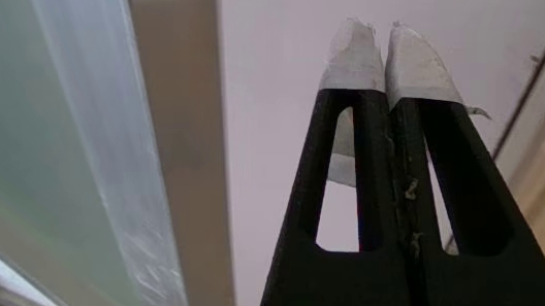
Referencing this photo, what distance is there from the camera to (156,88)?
0.390ft

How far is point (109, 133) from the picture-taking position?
137 mm

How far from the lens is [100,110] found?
13.1 cm

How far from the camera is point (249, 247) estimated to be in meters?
0.74

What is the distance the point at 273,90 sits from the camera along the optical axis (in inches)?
20.51

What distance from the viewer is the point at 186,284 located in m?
0.19

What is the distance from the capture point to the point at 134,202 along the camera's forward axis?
0.16 m

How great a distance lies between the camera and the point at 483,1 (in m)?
0.37

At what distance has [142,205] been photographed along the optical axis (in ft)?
0.51
